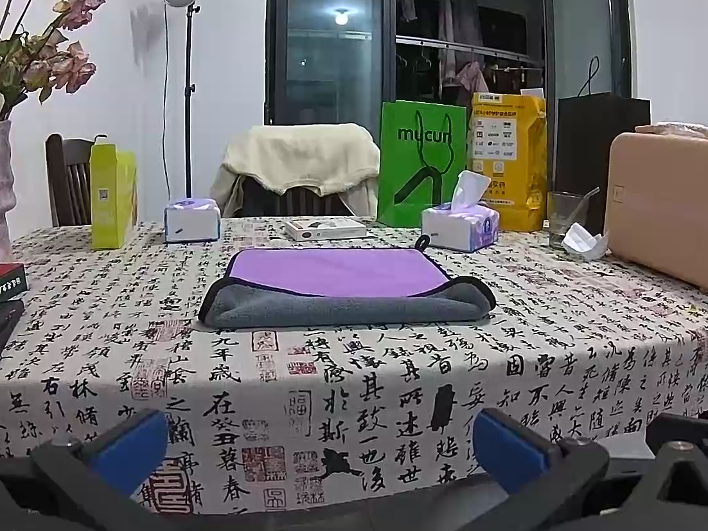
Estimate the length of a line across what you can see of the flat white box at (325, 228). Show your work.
Actual span ~ 15.5 cm
Edge pixels: (282, 230), (366, 227)
Apparent span = sqrt((366 - 282)**2 + (230 - 227)**2) = 84 px
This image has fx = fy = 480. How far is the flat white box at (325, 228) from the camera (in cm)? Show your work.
Depth = focal length * actual span / apparent span = 480 * 15.5 / 84 = 88.6 cm
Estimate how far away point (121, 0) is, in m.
1.513
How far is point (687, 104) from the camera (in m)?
2.416
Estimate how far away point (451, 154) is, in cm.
96.2
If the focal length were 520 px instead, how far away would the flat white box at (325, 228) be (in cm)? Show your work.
Depth = focal length * actual span / apparent span = 520 * 15.5 / 84 = 96.0 cm
